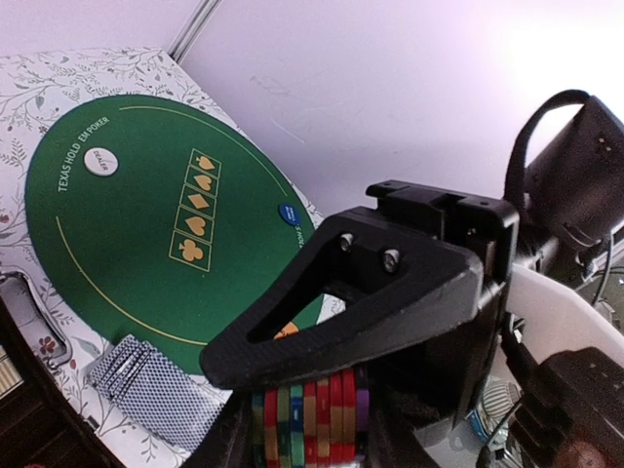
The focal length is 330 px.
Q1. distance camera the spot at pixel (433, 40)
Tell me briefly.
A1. 0.523 meters, roughly.

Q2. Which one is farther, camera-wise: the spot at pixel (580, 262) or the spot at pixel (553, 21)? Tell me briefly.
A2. The spot at pixel (553, 21) is deeper.

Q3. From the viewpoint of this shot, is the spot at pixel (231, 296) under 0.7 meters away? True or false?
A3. True

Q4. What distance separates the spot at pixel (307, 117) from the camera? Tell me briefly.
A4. It's 0.674 meters away.

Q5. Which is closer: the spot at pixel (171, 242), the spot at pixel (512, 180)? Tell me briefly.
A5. The spot at pixel (512, 180) is nearer the lens.

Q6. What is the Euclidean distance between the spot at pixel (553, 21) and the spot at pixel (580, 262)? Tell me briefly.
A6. That's roughly 0.558 meters.

